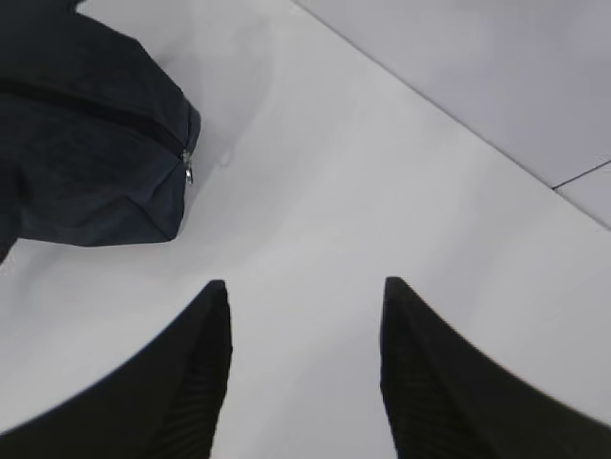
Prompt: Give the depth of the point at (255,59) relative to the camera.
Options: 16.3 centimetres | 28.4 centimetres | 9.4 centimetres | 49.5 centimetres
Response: 49.5 centimetres

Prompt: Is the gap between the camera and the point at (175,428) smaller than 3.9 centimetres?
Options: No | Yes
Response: No

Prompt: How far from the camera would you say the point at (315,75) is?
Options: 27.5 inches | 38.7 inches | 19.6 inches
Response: 19.6 inches

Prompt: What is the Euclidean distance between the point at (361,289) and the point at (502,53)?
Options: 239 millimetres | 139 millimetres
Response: 239 millimetres

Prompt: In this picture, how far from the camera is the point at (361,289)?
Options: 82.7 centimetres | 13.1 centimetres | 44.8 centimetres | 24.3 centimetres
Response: 44.8 centimetres

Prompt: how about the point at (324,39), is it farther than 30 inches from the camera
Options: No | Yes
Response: No

